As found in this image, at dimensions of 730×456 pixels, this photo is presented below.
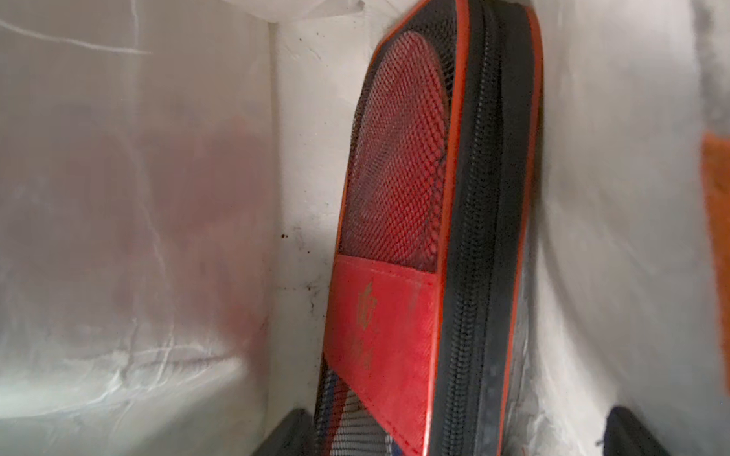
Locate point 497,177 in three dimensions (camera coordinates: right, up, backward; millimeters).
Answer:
(43, 15, -133)

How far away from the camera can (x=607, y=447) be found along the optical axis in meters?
0.081

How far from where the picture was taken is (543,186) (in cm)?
13.3

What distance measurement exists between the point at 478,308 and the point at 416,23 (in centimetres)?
10.2

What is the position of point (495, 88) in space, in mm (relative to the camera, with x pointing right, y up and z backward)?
(42, 41, -129)

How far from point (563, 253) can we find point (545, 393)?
0.052 meters

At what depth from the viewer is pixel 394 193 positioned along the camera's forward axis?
17.1cm

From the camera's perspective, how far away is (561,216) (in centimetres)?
11.8

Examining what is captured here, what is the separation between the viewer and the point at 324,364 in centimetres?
24.6

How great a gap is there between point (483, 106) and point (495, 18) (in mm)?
27

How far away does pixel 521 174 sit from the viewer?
0.434 ft

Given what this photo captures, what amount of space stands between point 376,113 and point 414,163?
4.7 cm

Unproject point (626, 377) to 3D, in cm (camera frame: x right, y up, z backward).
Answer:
(5.9, -3.2, -9.3)

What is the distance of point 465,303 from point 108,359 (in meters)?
0.138

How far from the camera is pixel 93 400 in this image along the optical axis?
0.633 feet

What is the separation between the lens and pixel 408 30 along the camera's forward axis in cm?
16.6

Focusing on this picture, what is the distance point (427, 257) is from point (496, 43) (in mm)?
68

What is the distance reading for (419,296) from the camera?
0.147m
